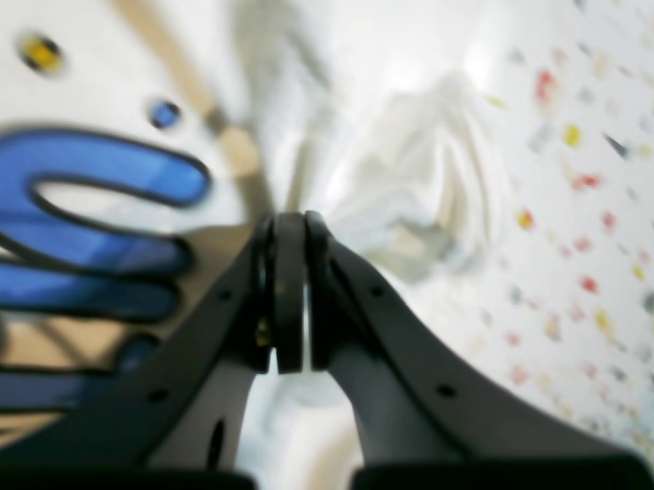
does the point at (537, 229) sit closer to the lens than the point at (47, 412) does
(yes/no) -> no
From the camera, how far is the point at (168, 299)? (in millimetres) No need to be exact. Number only. -> 125
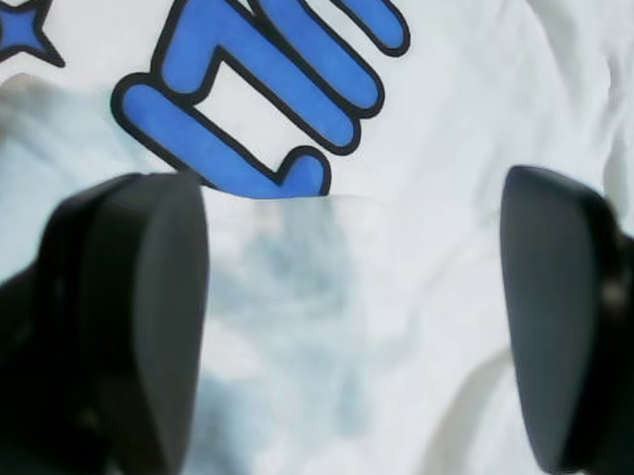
does the point at (247, 58) sit closer to the lens than the point at (588, 50) does
(yes/no) -> yes
From the camera, how far is the point at (550, 200)? (in millimetres) No need to be exact. Number only. -> 95
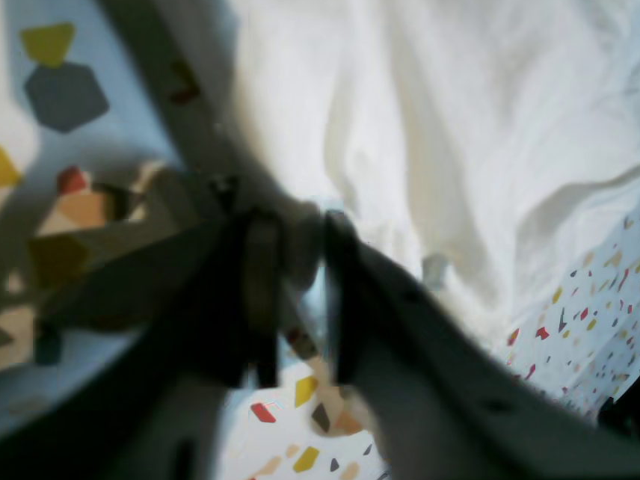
does the point at (301, 95) sit closer to the lens than the point at (96, 9) does
(yes/no) -> no
From the camera, how far is the point at (112, 300)? (in millimetres) No need to be exact. Number only. -> 91
